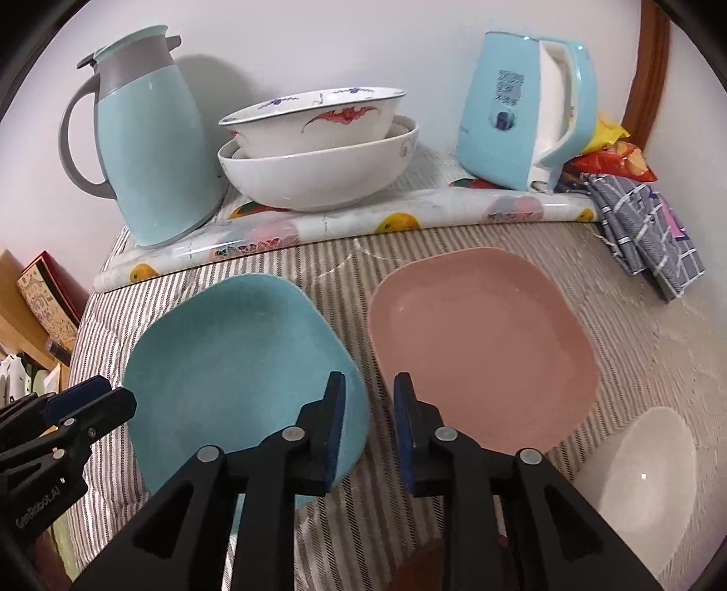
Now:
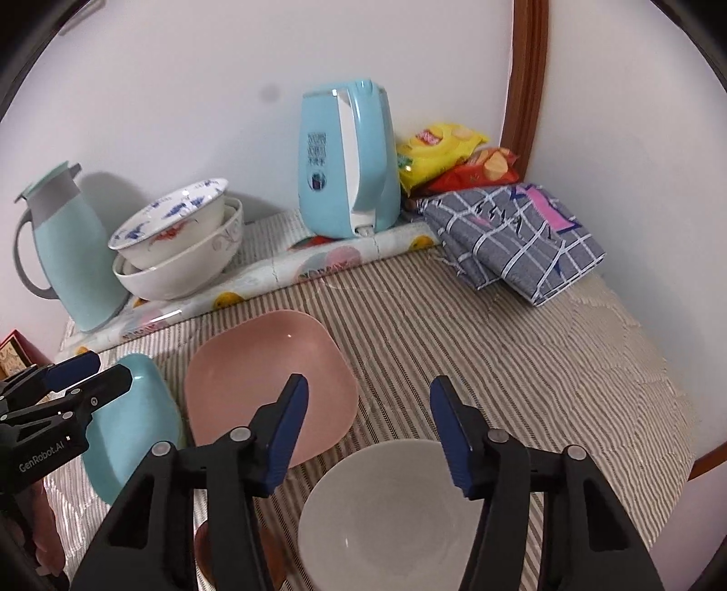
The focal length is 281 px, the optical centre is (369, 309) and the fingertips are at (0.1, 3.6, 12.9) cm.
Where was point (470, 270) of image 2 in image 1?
[628, 254]
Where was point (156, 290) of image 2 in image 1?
[292, 190]
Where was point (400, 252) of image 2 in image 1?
[571, 218]
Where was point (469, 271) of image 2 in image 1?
[627, 255]
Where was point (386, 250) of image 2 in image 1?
[563, 213]
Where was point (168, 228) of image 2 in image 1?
[346, 106]
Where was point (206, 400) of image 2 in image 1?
[397, 341]
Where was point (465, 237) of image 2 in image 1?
[631, 222]
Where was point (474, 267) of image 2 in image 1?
[632, 253]
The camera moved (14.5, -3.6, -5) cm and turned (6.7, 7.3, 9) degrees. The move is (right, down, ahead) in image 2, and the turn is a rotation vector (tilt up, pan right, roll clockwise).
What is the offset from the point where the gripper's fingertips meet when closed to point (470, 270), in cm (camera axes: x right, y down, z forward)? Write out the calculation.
Match in image 1: (628, 254)
Lens distortion: too large to triangulate
Depth ~ 31.3 cm
Right of the camera ~ 11.9 cm
Down from the camera ~ -4.6 cm
From the fingertips = (right, down, depth) - fingertips = (11.9, -4.6, 31.3) - (0.1, 3.6, 12.9) = (11.8, -8.2, 18.4) cm
Would the fingertips close on that exact spot? no
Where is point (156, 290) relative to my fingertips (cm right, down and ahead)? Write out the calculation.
Match in image 1: (292, 190)
Lens distortion: too large to triangulate
Depth ~ 24.4 cm
Right of the camera ~ -23.5 cm
Down from the camera ~ -2.2 cm
From the fingertips = (right, down, depth) - fingertips = (-23.5, -2.2, 24.4) - (0.1, 3.6, 12.9) = (-23.6, -5.8, 11.5) cm
Would the fingertips close on that exact spot? no
